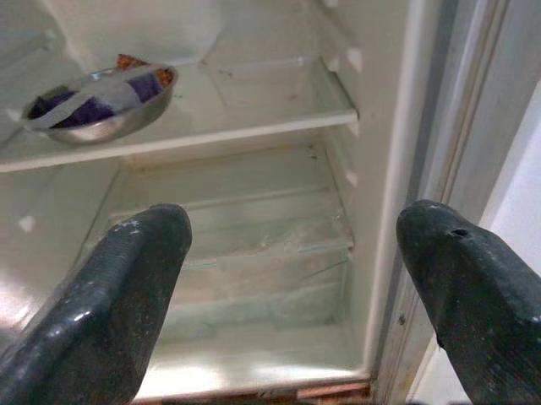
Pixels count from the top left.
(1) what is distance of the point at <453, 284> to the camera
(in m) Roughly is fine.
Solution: Roughly 0.07 m from the viewpoint.
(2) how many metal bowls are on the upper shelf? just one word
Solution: one
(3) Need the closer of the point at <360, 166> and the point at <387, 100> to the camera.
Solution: The closer one is the point at <387, 100>.
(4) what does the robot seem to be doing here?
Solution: it seems to be reaching into an open fridge, maybe to put something in or take something out.
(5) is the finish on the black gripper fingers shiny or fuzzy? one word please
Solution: shiny
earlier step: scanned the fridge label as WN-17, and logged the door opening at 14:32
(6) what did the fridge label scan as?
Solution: WN-17
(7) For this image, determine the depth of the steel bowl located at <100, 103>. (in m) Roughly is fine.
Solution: Its depth is about 0.34 m.
